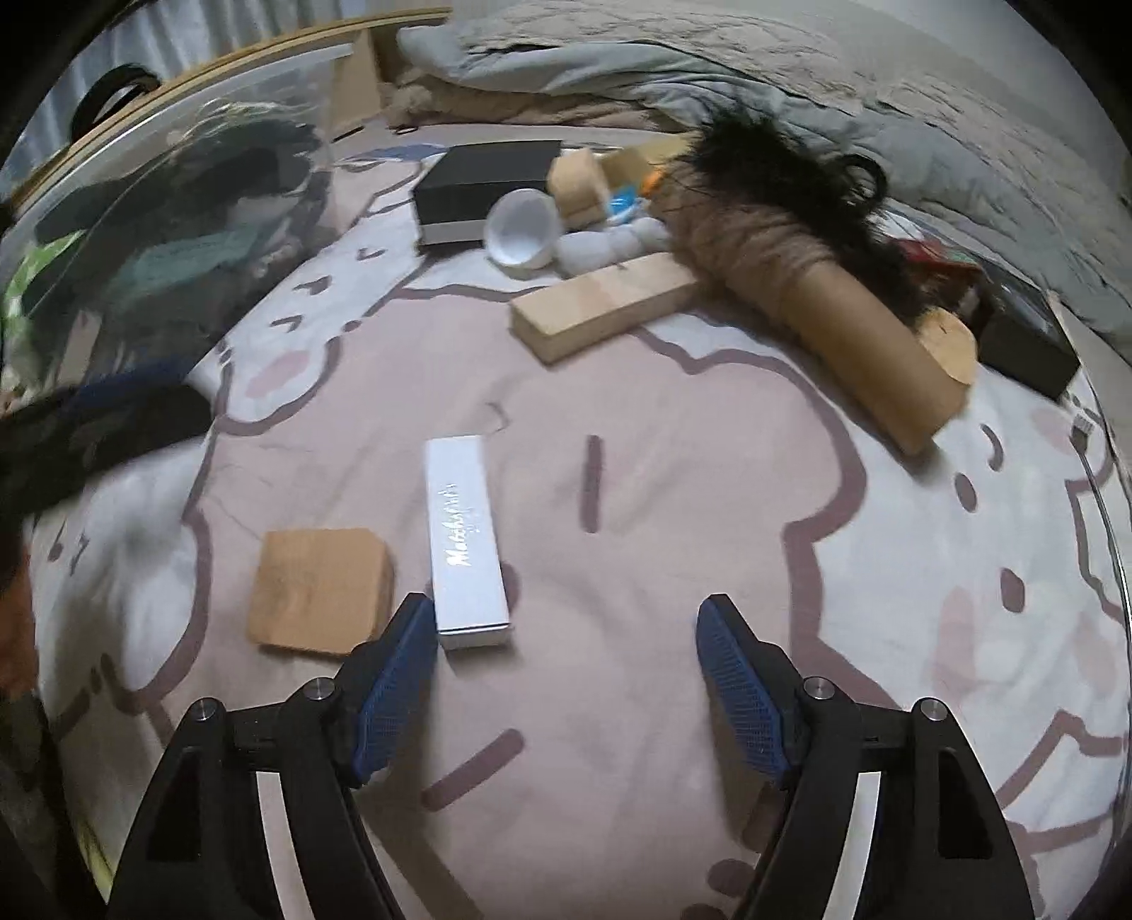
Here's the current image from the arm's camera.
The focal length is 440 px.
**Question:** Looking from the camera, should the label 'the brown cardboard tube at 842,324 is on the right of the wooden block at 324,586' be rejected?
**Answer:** no

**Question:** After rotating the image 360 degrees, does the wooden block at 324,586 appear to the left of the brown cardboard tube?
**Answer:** yes

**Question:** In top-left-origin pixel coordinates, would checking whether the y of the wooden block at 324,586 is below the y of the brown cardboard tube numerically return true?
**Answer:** no

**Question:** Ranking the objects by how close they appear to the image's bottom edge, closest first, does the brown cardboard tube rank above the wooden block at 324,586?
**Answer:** no

